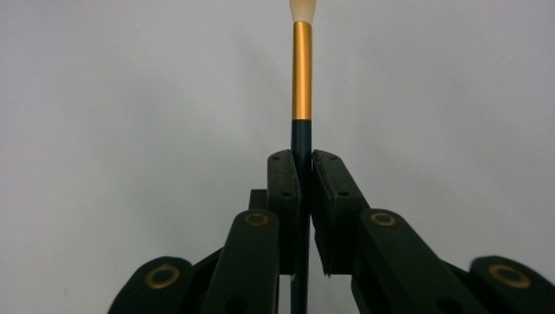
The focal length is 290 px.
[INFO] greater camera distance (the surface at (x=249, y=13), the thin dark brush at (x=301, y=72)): the surface at (x=249, y=13)
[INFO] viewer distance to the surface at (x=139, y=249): 14.5 centimeters
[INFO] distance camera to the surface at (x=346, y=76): 15.6 centimeters
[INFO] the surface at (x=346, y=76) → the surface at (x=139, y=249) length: 14.2 centimeters
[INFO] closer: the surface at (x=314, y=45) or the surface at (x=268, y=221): the surface at (x=268, y=221)
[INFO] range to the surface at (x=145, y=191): 14.9 centimeters
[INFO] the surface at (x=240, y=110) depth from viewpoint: 15.5 centimeters
